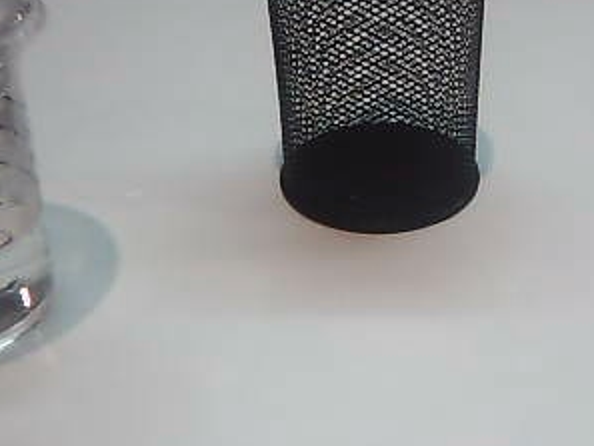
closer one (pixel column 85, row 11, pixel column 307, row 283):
Pixel column 307, row 283.
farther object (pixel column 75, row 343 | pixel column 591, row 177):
Pixel column 591, row 177.
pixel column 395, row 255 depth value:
33.7 centimetres.
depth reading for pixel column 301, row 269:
33.4 centimetres.
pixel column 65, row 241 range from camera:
35.8 centimetres.
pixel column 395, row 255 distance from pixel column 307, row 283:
3.6 centimetres.
